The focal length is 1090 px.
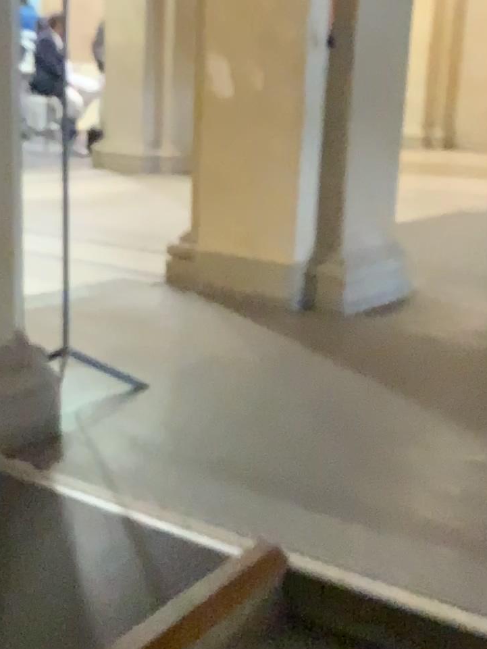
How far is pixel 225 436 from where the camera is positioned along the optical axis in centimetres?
337

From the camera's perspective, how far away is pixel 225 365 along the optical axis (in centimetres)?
412

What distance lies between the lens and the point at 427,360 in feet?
14.3

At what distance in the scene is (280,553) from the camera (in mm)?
2559

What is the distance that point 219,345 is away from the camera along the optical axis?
4.39 metres

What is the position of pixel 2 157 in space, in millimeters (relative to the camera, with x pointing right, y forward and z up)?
(-688, 3113, 474)

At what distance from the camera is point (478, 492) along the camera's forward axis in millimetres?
3050

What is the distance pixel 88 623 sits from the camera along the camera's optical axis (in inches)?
91.4

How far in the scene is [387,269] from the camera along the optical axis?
491 cm

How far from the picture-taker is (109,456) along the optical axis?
3149 mm
